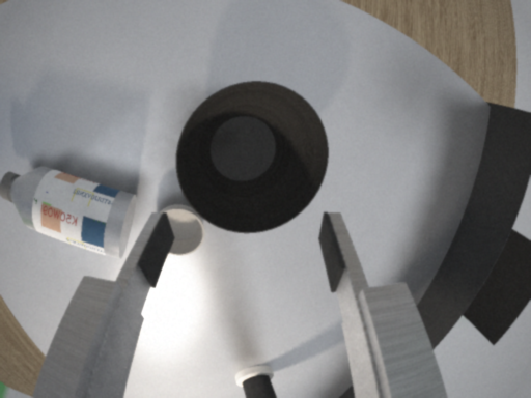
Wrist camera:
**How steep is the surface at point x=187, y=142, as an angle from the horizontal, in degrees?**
69

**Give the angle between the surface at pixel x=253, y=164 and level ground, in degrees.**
0

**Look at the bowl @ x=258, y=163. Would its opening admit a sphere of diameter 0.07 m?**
Yep

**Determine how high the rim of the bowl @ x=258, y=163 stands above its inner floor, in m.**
0.06

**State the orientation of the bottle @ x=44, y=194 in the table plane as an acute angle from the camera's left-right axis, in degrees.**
24

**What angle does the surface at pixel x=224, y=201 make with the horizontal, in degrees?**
60

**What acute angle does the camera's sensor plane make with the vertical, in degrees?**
61

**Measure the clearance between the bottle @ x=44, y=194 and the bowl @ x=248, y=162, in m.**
0.05

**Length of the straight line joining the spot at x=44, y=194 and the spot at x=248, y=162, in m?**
0.20

